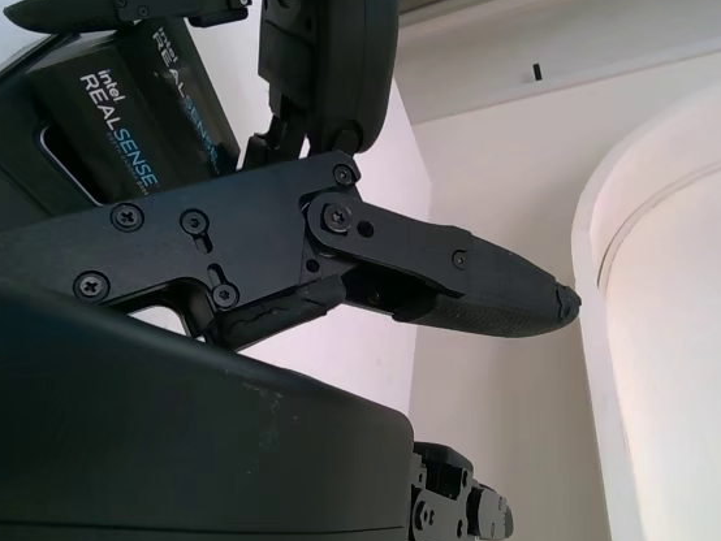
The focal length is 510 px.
Looking at this photo, what's the depth of point (693, 16) (cm)? A rough figure will do. Answer: about 128 cm
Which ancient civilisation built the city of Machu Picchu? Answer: The Inca
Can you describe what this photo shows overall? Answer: A dark mechanical gripper with jointed, screwed-together parts fills much of the view, seen close up. Behind it are pale, mostly plain surfaces, including a large curved white shape at one side. Some printed packaging is also partly visible near a corner.
Camera-to-point at (677, 364) range (cm)? A rough figure will do. Answer: about 85 cm
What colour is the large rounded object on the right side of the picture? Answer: White
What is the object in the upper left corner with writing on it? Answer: It is an Intel RealSense box.
Between point (646, 57) and point (678, 401), what's closest to the camera? Answer: point (678, 401)
